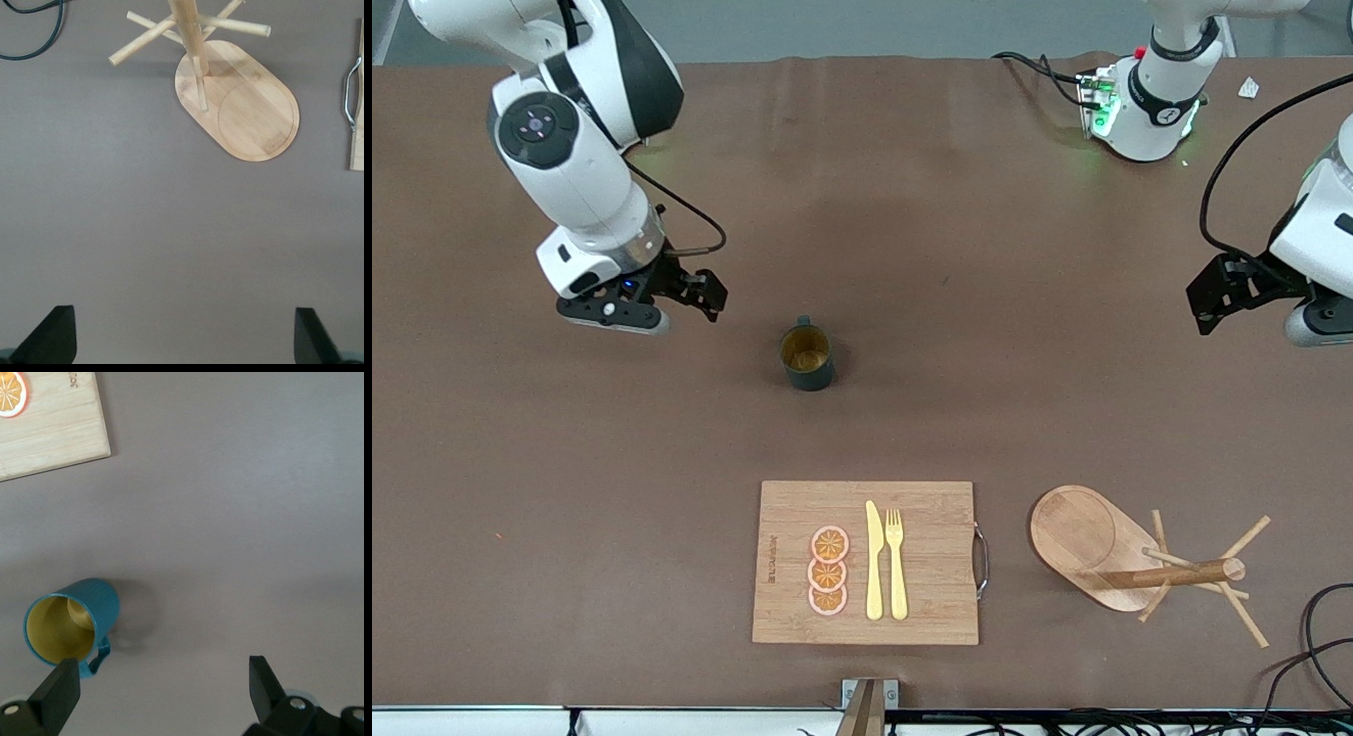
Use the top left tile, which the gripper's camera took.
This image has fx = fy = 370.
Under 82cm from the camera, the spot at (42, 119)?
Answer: yes
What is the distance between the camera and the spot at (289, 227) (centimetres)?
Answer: 59.8
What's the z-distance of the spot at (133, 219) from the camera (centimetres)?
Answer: 63.0
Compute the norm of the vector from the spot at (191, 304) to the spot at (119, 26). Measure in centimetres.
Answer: 47.5
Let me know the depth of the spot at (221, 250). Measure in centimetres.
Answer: 61.3
